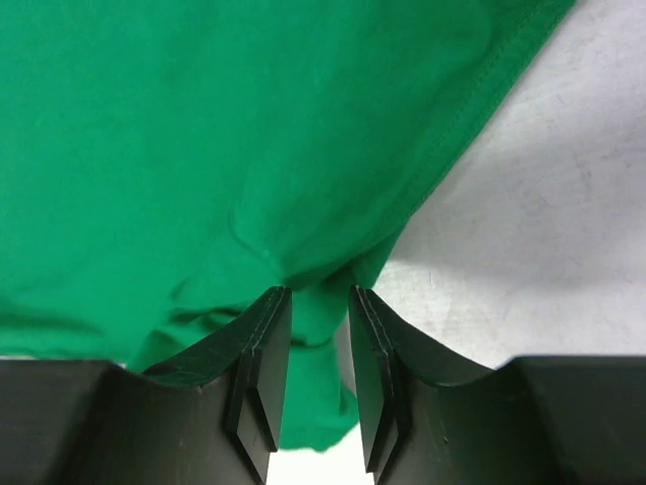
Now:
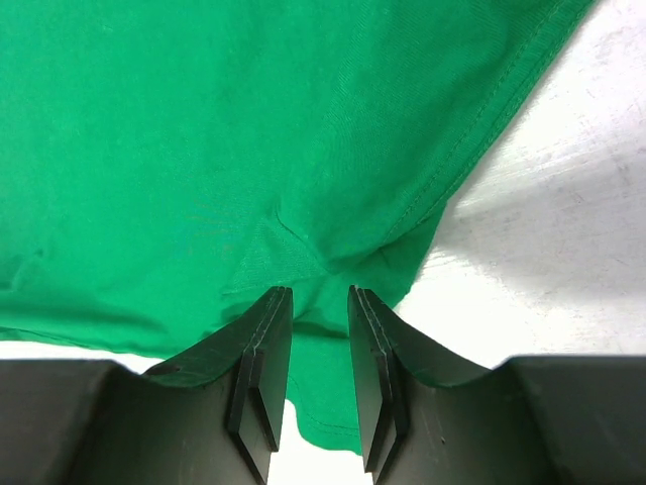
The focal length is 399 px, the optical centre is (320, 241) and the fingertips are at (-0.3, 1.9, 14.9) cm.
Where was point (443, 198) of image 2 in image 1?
[420, 203]
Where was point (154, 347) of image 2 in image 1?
[89, 352]
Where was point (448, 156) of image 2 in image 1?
[427, 159]
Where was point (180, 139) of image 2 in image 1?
[114, 125]
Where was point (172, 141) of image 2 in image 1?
[104, 127]
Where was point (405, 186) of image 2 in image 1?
[382, 192]
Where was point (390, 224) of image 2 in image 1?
[363, 233]
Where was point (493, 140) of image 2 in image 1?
[470, 143]
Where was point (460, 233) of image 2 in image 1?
[425, 234]
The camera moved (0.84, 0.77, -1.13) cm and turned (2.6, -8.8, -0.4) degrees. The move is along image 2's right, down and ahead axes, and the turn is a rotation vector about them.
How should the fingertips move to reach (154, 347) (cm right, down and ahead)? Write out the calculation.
Match in image 1: (89, 352)
Lens distortion: small
Without the rotation = (89, 352) rotated by (-2.6, 8.8, 0.4) degrees = (162, 362)
Disparity in y = 362 − 347 = 15 px
Pixels from centre = 362 − 241 = 121 px
Depth = (focal length × move down − pixels from centre × move ahead) ÷ disparity = (399 × 0.77 − 121 × (-1.13)) ÷ 15 = (307.23 − (-136.73)) ÷ 15 = 443.96 ÷ 15 = 29.6 cm
Right of the camera = (x − centre x) × depth ÷ focal length = (154 − 320) × 29.6 ÷ 399 = -12.3 cm
Down from the camera = (y − centre y) × depth ÷ focal length = (347 − 241) × 29.6 ÷ 399 = 7.9 cm
From the fingertips = (right, down, depth) − fingertips = (-12.3, 7.9, 29.6) − (-0.3, 1.9, 14.9) = (-12.0, 6.0, 14.7) cm
Between the fingers? no
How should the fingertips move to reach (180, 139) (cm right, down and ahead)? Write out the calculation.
Match in image 1: (114, 125)
Lens distortion: small, but the point shifts too little to triangulate reliably
Depth by eye ≈ 21.7 cm
Right of the camera = (x − centre x) × depth ÷ focal length = (180 − 320) × 21.7 ÷ 399 = -7.6 cm
Down from the camera = (y − centre y) × depth ÷ focal length = (139 − 241) × 21.7 ÷ 399 = -5.5 cm
From the fingertips = (right, down, depth) − fingertips = (-7.6, -5.5, 21.7) − (-0.3, 1.9, 14.9) = (-7.3, -7.4, 6.8) cm
Between the fingers? no
